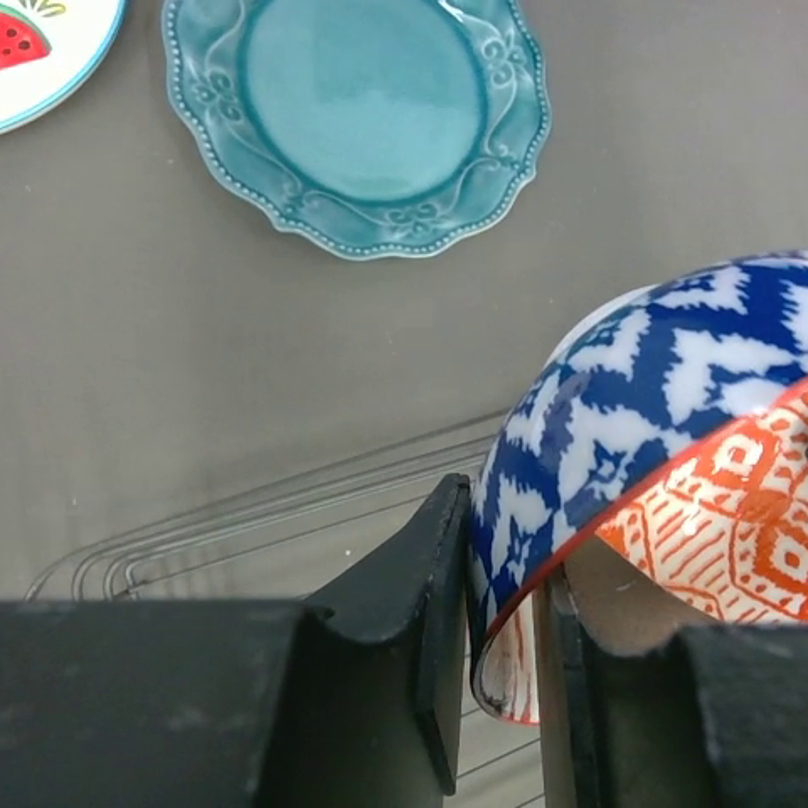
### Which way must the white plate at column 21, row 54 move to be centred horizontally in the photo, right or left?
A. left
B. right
B

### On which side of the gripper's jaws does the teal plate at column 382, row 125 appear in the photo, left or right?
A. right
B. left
B

